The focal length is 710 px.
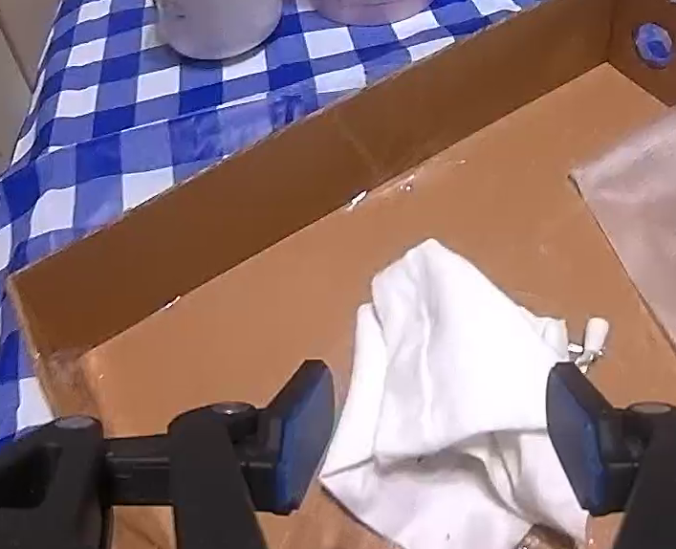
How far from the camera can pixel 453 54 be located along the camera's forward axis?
31.5 centimetres

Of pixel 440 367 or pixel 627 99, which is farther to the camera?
pixel 627 99

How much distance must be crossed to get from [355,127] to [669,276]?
0.507 ft

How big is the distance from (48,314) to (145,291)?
4.7 centimetres

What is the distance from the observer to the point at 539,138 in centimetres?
35.5

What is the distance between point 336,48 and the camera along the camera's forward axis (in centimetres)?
42.5

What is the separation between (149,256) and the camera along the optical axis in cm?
29.9

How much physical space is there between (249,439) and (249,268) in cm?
23.0

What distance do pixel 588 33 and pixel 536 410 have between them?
0.228 m

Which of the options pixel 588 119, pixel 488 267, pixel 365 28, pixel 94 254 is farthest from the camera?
pixel 365 28

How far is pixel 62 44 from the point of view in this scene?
47.3 centimetres

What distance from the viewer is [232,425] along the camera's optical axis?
0.102m

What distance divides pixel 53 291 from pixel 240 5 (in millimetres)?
213

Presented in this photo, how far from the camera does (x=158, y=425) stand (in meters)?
0.290

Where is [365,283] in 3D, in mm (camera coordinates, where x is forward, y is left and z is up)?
(318, -12, -4)

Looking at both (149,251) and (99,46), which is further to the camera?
(99,46)

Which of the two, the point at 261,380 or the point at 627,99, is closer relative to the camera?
the point at 261,380

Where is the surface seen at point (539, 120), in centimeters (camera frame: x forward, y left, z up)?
(36.2, -10.7, 8.1)

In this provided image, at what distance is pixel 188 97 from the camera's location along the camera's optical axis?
1.368 feet

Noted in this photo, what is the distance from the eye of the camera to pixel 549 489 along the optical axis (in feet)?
0.739

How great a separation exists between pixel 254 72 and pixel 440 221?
0.544ft

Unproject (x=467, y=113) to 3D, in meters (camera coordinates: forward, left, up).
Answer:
(0.348, -0.064, 0.081)

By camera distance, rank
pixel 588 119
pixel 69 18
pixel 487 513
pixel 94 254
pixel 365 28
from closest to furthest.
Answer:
1. pixel 487 513
2. pixel 94 254
3. pixel 588 119
4. pixel 365 28
5. pixel 69 18
